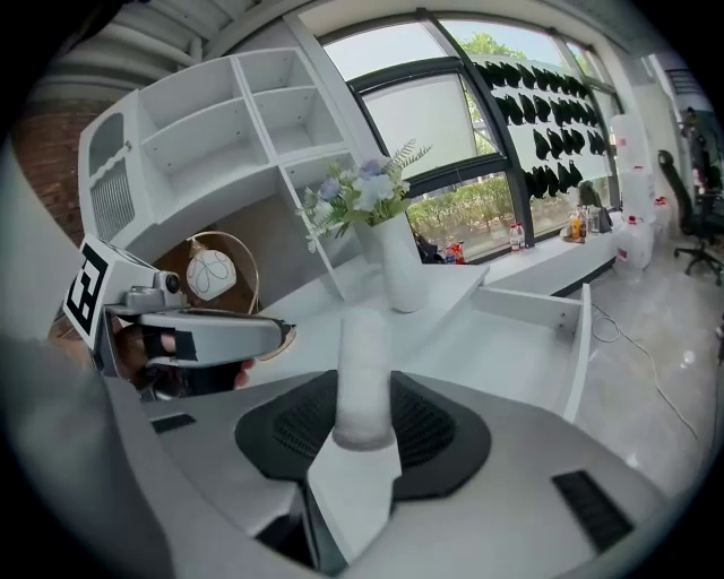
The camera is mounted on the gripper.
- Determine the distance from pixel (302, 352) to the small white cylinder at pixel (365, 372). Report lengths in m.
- around 0.370 m
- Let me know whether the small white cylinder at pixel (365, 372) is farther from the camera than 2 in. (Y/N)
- Y
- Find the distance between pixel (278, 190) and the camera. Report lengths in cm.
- around 56.9 cm
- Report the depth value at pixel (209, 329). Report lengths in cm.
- around 8.7 cm
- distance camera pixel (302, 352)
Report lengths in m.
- around 0.415 m
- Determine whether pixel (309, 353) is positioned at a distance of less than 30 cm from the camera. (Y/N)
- N
